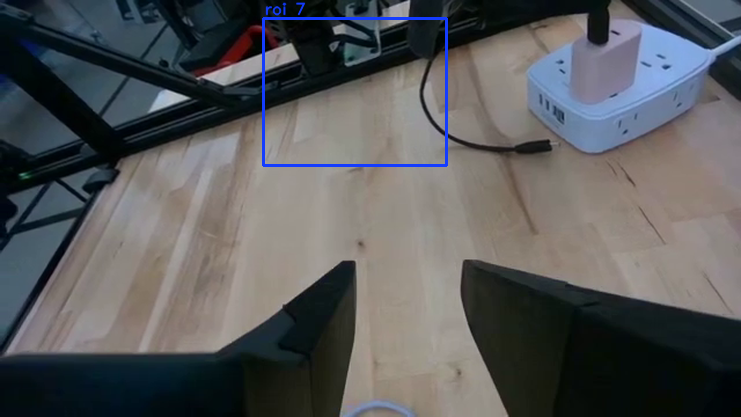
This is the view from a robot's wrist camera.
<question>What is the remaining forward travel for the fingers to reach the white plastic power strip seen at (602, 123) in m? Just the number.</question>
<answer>0.192</answer>
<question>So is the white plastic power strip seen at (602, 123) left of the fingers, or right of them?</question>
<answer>right</answer>
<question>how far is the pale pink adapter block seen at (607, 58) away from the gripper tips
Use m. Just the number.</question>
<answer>0.258</answer>
